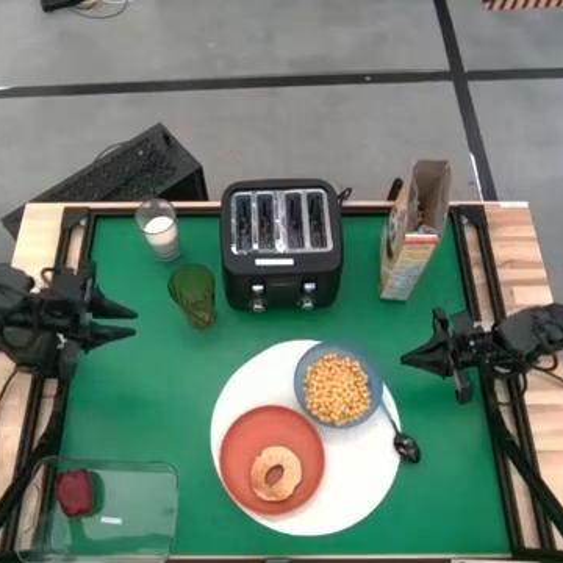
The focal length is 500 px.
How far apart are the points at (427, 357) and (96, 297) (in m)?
0.559
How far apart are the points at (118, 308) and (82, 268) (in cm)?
8.7
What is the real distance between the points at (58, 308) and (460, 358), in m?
0.646
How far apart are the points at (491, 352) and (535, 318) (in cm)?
9.8
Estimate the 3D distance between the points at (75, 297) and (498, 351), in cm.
67.8
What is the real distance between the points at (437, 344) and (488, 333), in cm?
8.7
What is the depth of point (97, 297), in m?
0.759
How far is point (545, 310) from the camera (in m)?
0.847
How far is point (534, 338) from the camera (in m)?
0.763
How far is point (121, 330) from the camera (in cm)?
75.8
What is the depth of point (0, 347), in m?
0.894
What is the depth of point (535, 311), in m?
0.849
